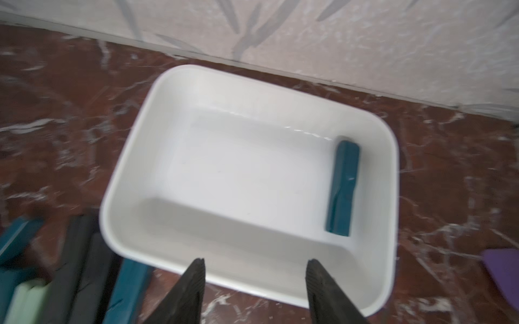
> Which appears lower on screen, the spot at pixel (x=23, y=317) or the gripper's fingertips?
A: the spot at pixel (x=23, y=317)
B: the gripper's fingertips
A
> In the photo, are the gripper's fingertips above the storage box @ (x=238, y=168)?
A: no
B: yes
A
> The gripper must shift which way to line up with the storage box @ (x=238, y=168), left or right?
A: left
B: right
A
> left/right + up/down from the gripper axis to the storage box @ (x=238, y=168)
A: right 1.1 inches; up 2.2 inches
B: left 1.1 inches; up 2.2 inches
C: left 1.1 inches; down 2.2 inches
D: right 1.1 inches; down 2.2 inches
C
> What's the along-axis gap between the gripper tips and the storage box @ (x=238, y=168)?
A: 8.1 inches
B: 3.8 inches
A
